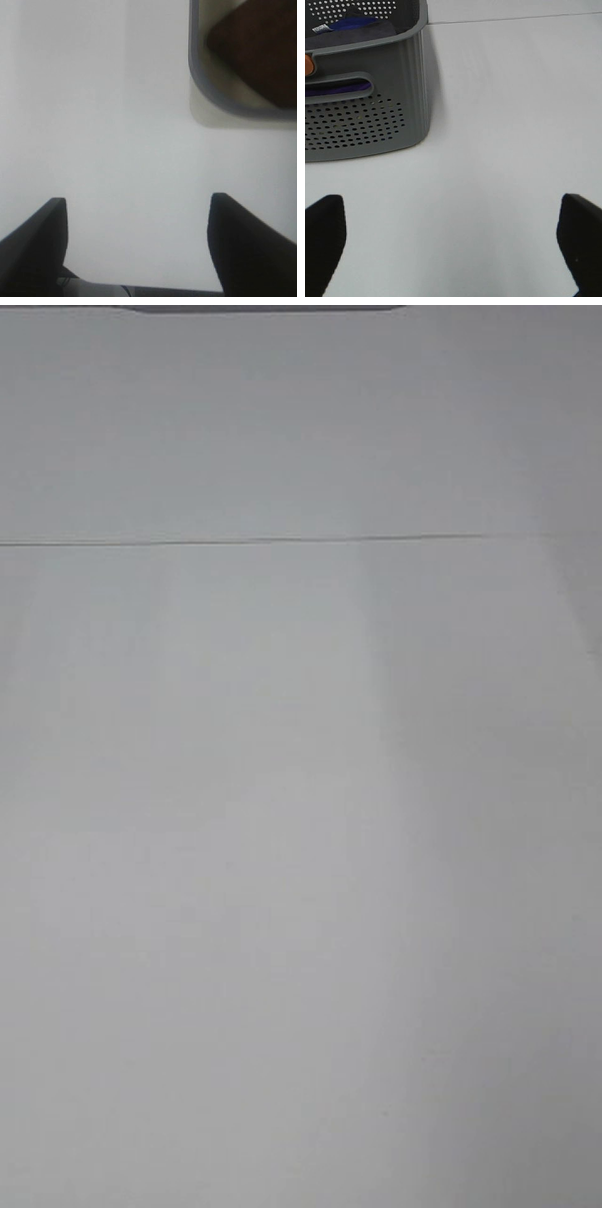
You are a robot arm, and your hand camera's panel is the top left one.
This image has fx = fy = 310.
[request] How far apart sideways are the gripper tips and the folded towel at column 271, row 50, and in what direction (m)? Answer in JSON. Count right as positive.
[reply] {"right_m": 0.179}
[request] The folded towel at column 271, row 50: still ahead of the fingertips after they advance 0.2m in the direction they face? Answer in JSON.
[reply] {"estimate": true}
